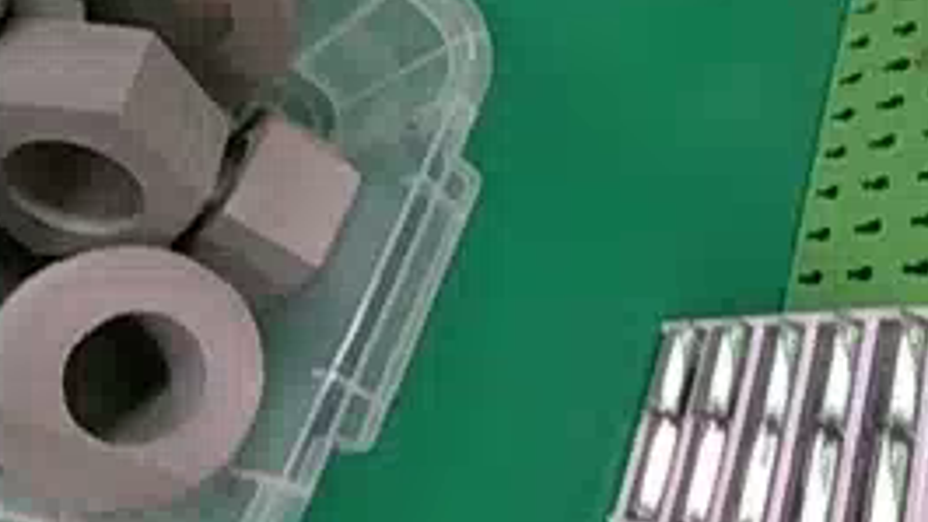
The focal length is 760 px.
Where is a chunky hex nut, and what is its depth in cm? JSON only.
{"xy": [85, 138], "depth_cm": 27.1}
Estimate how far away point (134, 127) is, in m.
0.27
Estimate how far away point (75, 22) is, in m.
0.28
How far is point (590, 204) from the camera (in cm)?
58.6
